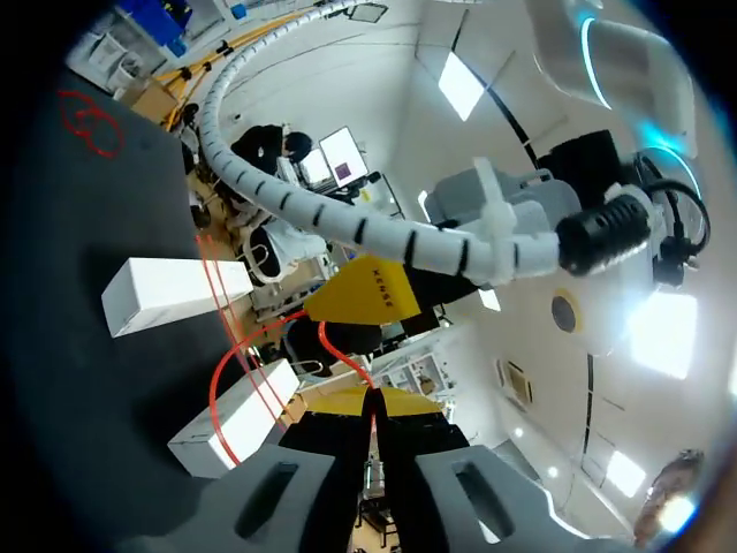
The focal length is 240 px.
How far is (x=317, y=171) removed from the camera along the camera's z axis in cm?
234.3

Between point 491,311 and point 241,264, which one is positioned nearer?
point 241,264

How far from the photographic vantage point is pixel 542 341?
2380mm

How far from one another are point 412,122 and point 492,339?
404.5cm

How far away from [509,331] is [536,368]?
746mm

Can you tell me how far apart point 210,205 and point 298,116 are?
5.649 feet

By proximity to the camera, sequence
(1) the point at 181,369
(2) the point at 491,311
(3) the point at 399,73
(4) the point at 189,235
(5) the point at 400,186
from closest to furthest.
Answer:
(1) the point at 181,369
(4) the point at 189,235
(3) the point at 399,73
(2) the point at 491,311
(5) the point at 400,186

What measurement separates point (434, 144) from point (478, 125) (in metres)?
1.25

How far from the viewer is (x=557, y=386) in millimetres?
2192

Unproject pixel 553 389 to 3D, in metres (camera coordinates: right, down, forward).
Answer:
(2.341, 1.418, 2.307)

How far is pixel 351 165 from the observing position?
2.27 meters

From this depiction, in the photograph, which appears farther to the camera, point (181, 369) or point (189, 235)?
point (189, 235)

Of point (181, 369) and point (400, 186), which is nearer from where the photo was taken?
point (181, 369)

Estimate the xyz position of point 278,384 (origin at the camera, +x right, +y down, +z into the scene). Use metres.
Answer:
(-0.170, 0.180, 0.376)

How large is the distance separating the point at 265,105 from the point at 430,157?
8.530ft

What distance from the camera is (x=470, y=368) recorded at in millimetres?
4663

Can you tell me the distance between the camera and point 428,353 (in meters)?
4.50

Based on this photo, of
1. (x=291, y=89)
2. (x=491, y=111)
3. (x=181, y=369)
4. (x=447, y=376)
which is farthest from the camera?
(x=447, y=376)

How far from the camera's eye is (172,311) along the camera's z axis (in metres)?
0.24

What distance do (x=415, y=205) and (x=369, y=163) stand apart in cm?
144.2

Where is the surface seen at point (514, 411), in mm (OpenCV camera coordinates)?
(2821, 2631, 3802)

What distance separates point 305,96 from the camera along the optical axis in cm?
218.6

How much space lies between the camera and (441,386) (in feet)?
15.03
